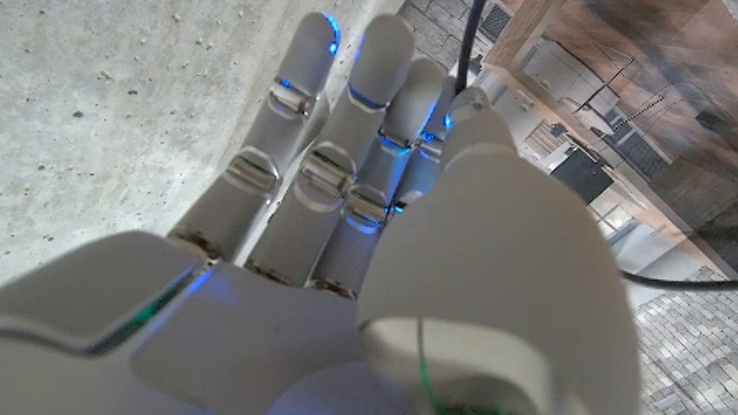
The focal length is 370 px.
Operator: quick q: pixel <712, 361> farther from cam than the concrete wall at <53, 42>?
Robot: yep
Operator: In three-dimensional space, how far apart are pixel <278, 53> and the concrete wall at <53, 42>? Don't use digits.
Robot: twenty-seven centimetres
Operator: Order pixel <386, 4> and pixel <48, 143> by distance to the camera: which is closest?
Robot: pixel <48, 143>
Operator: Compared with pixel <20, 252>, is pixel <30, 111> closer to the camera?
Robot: yep
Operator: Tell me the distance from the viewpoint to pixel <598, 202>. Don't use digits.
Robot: fifty-five centimetres
